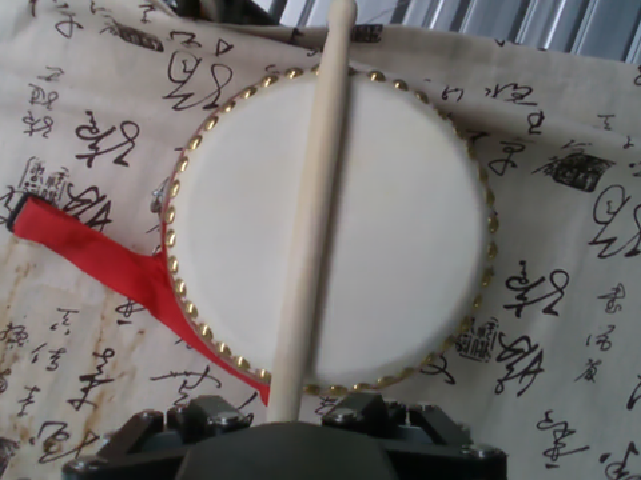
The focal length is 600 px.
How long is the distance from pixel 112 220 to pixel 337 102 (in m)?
0.19

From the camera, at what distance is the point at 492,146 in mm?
408

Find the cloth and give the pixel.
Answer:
[613,348]

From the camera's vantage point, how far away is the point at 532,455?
412 millimetres

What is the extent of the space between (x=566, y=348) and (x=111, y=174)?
1.065 ft

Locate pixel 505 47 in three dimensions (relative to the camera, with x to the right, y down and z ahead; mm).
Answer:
(123, -129, 408)

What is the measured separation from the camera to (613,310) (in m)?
0.42

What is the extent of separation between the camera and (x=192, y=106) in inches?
15.43

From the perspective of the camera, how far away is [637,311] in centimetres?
42.0

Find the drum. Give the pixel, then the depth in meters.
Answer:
[401, 228], 0.290 meters

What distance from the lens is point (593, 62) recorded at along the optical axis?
0.42 meters

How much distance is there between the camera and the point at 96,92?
0.39 metres

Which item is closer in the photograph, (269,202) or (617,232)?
(269,202)

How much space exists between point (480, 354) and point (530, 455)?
76 mm

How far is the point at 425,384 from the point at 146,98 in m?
0.26

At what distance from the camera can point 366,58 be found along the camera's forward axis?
1.306 feet

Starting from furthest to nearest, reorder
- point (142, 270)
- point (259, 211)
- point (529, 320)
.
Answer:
point (529, 320)
point (142, 270)
point (259, 211)

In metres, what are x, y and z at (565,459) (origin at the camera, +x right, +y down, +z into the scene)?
(0.164, 0.147, 0.414)

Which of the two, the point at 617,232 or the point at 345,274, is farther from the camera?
the point at 617,232
